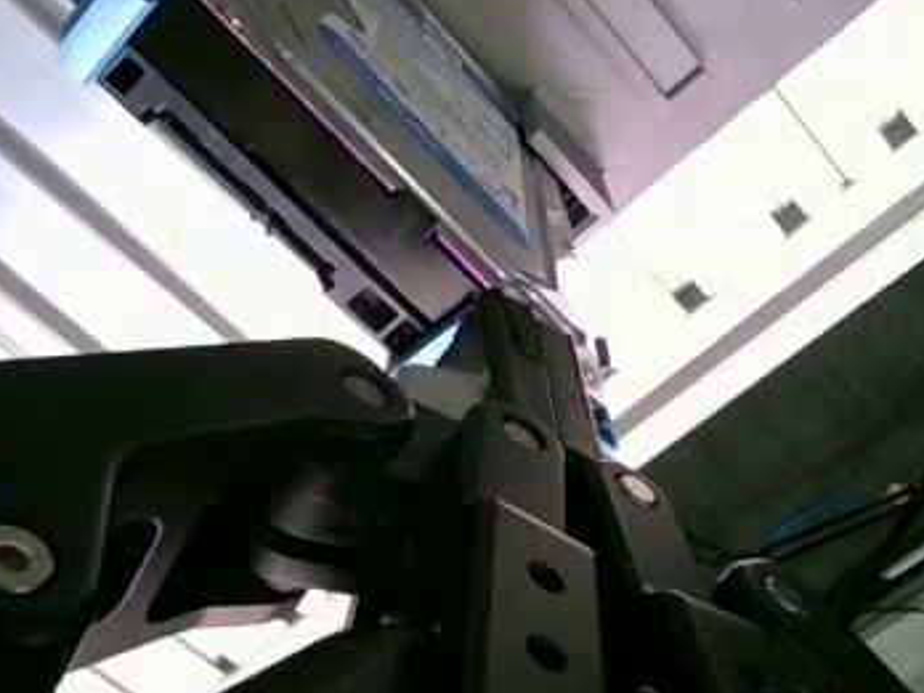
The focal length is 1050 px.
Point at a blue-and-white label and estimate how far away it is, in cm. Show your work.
Position in the image: (402, 57)
Opposite edges: (347, 0), (526, 189)
Apparent size = sqrt((526 - 347)^2 + (189 - 0)^2) = 260 px
True size ≈ 5.7 cm
Distance from the camera = focal length * true size / apparent size = 1050 * 5.7 / 260 = 23.0 cm
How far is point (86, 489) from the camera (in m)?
0.086
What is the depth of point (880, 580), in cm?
118.7
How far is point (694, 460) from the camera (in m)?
1.359
